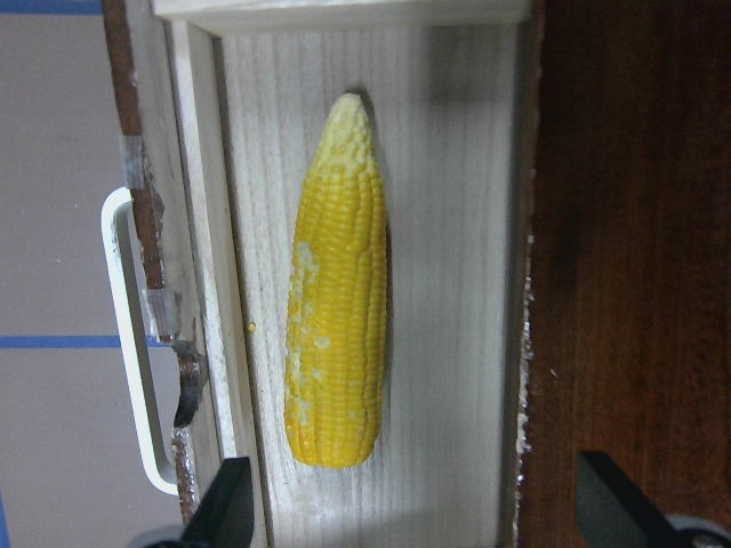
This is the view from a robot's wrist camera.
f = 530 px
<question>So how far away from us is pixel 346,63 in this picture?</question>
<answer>26.3 centimetres</answer>
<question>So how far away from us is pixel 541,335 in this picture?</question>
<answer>20.6 centimetres</answer>
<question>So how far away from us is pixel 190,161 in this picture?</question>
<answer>23.6 centimetres</answer>
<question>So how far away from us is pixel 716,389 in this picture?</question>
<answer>21.6 centimetres</answer>
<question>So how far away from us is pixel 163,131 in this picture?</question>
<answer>21.6 centimetres</answer>
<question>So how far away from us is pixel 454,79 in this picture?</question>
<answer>26.5 centimetres</answer>
